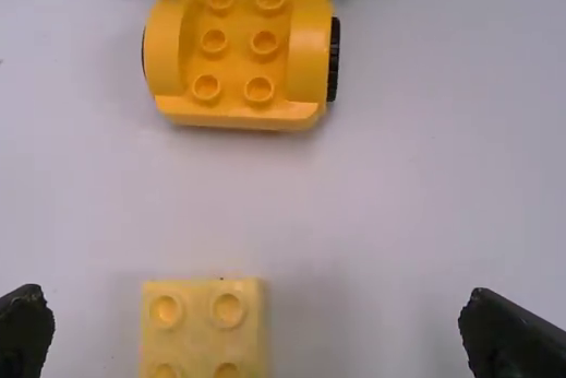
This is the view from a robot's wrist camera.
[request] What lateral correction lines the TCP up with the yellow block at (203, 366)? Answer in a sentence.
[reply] In the left-right direction, the yellow block at (203, 366) is displaced from the claw by 0.013 meters left.
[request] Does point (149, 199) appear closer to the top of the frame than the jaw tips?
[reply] Yes.
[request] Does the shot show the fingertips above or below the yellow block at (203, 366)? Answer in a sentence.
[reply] The fingertips appear above the yellow block at (203, 366) in the shot.
